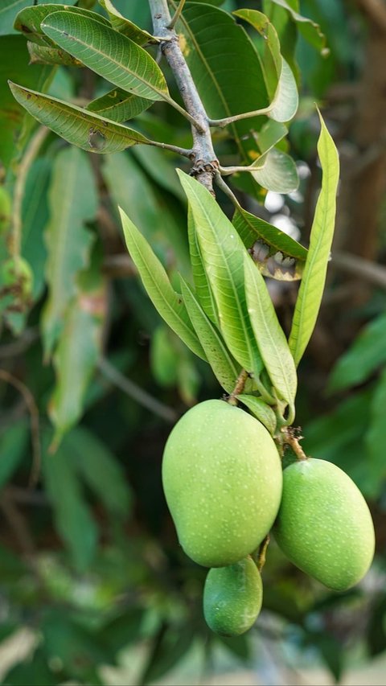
**distance camera the green mango at (220, 482)**
71.2cm

**Width across the green mango at (220, 482), please.**
6.9cm

**real length of the green mango at (220, 482)?**
9.8cm

